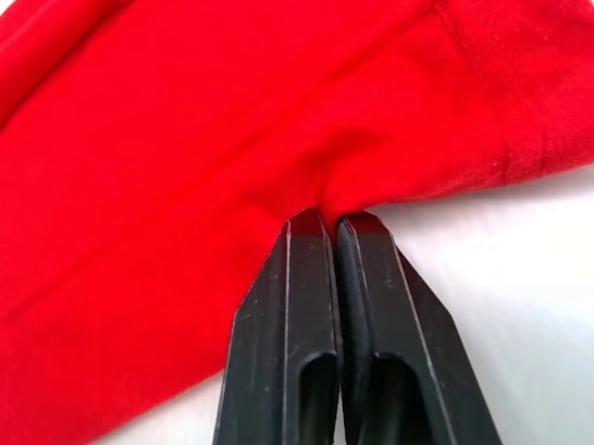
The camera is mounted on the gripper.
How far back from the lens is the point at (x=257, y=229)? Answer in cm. 10.3 centimetres
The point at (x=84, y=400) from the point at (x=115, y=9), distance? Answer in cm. 12.9 centimetres
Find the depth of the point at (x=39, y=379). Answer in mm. 127 millimetres
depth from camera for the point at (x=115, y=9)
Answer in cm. 14.8 centimetres
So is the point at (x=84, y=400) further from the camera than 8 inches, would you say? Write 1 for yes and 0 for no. 0
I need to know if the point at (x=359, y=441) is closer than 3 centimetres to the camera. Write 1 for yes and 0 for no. 0
